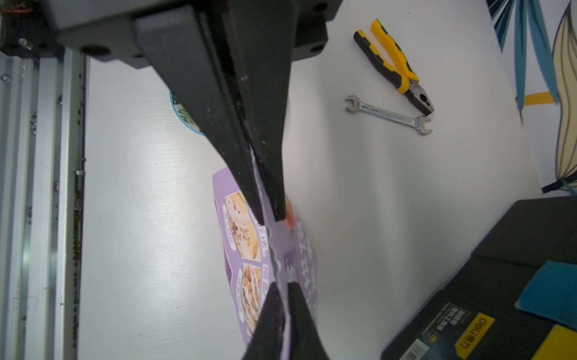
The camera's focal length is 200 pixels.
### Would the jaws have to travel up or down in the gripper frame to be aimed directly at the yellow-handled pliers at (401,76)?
up

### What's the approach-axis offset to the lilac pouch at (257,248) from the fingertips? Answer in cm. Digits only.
2.8

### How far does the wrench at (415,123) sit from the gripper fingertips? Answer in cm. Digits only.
34.9

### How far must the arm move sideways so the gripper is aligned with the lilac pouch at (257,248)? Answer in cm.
left: 1.7

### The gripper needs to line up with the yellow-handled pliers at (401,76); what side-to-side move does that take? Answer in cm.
right: 18.9

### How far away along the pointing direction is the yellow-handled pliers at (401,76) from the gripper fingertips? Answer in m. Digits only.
0.302

